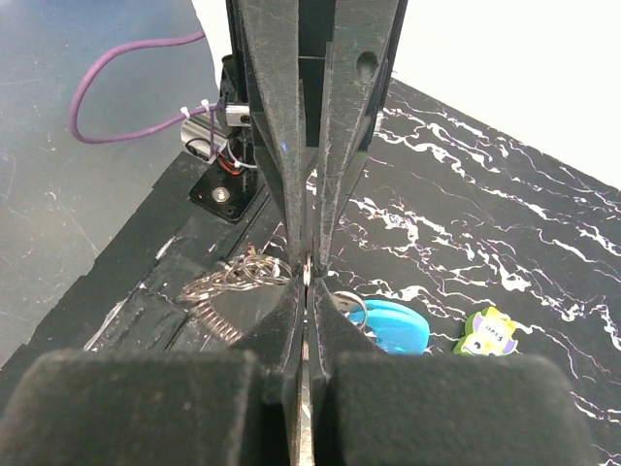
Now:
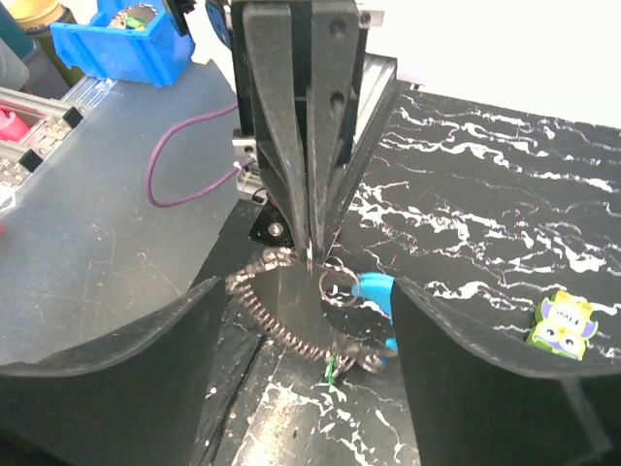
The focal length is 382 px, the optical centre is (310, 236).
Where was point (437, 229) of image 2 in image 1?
[388, 226]
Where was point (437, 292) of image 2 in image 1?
[379, 291]
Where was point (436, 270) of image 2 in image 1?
[381, 267]
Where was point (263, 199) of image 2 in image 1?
[210, 157]
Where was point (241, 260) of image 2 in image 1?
[175, 223]
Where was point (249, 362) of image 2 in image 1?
[170, 339]
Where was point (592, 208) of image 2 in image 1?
[528, 232]
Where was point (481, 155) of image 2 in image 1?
[441, 159]
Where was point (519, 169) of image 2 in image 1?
[472, 180]
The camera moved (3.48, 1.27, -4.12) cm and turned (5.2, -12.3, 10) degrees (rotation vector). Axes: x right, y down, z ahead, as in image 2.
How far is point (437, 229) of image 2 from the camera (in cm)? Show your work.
Same point in image 1: (388, 226)
Lens distortion: small
Without the rotation = (388, 226) rotated by (-5.2, 12.3, -10) degrees = (478, 239)
Shift in x = 478 − 437 = 41 px
Pixels from centre = 478 − 310 = 168 px
Depth = (focal length × move right − pixels from centre × move ahead) / shift = (382 × 3.48 − 168 × (-4.12)) / 41 = (1329.36 − (-692.16)) / 41 = 2021.52 / 41 = 49.3 cm
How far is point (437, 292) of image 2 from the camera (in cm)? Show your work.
Same point in image 1: (379, 291)
Lens distortion: small
Without the rotation = (379, 291) rotated by (-5.2, 12.3, -10) degrees = (483, 310)
Shift in x = 483 − 437 = 46 px
Pixels from centre = 483 − 310 = 173 px
Depth = (focal length × move right − pixels from centre × move ahead) / shift = (382 × 3.48 − 173 × (-4.12)) / 46 = (1329.36 − (-712.76)) / 46 = 2042.12 / 46 = 44.4 cm
